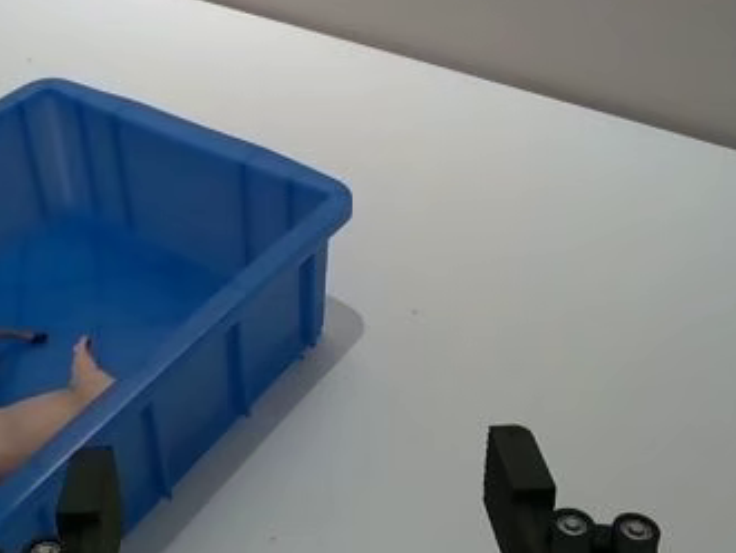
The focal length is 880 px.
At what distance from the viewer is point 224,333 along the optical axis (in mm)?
292

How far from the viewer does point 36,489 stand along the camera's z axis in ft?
0.76

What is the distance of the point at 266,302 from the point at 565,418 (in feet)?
0.41

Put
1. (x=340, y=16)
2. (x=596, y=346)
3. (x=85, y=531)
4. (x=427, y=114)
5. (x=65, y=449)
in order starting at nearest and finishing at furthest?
(x=85, y=531), (x=65, y=449), (x=596, y=346), (x=427, y=114), (x=340, y=16)

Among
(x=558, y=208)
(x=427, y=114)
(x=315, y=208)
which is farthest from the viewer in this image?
(x=427, y=114)

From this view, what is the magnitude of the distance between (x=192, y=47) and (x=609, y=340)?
0.34m

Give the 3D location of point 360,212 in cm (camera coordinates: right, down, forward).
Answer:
(-0.5, -3.2, 44.7)

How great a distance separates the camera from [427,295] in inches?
15.83

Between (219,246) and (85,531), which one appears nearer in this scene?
(85,531)

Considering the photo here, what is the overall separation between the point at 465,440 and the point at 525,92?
0.27 meters

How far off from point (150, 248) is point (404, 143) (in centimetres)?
16.2

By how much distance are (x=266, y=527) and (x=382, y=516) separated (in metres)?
0.04

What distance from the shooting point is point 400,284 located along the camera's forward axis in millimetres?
407

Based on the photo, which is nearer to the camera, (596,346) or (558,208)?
(596,346)

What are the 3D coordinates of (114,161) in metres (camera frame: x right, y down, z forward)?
(-0.118, -0.054, 0.399)

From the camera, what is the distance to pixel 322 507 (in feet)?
1.04

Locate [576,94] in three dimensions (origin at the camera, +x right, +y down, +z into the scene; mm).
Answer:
(123, -109, 533)

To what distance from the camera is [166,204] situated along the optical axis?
39.7 cm

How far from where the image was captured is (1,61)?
554mm

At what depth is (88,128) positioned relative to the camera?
397 millimetres

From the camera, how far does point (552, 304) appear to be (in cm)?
40.1

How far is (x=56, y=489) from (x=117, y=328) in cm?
14.3

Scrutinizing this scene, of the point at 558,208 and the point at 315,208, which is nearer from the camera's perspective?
the point at 315,208
